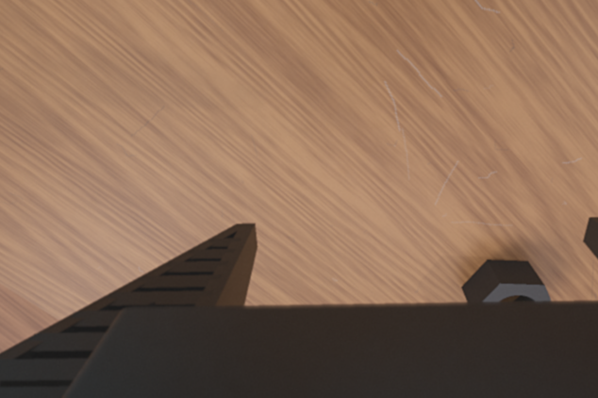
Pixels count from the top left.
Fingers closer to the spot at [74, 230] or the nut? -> The nut
